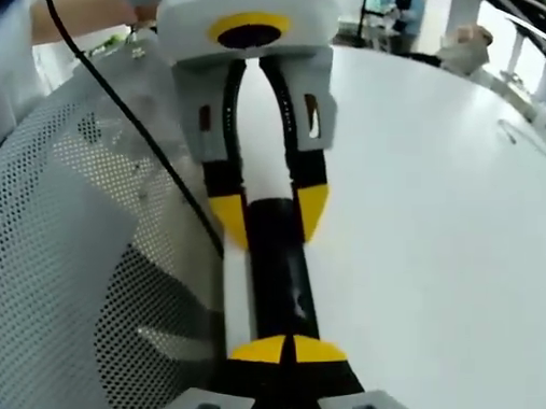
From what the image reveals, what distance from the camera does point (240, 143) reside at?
25.1 centimetres

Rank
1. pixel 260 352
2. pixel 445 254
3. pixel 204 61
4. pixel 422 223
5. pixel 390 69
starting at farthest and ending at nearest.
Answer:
pixel 390 69
pixel 422 223
pixel 445 254
pixel 204 61
pixel 260 352

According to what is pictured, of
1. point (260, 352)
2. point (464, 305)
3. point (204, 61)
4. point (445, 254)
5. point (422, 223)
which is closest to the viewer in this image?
point (260, 352)

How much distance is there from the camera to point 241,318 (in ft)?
0.451

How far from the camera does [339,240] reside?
17.6cm

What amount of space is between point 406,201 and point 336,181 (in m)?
0.074

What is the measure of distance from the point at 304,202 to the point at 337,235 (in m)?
0.049

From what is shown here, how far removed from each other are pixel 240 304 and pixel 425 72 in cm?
77.1

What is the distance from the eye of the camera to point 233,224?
160mm

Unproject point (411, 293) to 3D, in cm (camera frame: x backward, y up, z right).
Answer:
(-14.3, -6.7, 10.7)

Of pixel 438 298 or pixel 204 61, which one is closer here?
pixel 204 61

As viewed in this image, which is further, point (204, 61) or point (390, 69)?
point (390, 69)

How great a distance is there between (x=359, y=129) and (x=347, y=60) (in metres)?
0.353

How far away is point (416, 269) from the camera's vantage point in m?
0.154

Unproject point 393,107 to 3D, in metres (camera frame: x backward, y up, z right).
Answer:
(-0.319, 0.169, 0.198)

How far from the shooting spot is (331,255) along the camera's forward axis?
6.63 inches

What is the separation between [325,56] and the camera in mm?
106

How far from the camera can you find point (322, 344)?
0.279 ft

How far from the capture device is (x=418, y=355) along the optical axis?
0.367 feet

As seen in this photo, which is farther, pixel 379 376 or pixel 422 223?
pixel 422 223

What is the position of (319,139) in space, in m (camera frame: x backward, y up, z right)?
(-0.132, 0.040, 0.027)

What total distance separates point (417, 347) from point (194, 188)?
0.246 metres

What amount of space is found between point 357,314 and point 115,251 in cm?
19.0
